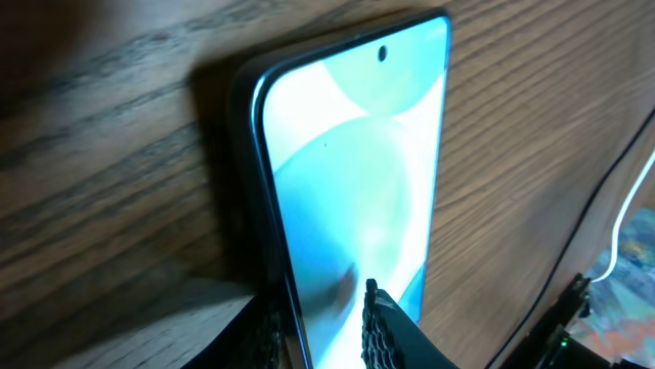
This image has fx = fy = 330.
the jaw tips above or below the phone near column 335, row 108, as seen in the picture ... below
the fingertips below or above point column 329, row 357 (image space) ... above
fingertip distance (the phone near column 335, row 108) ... 0.055 metres
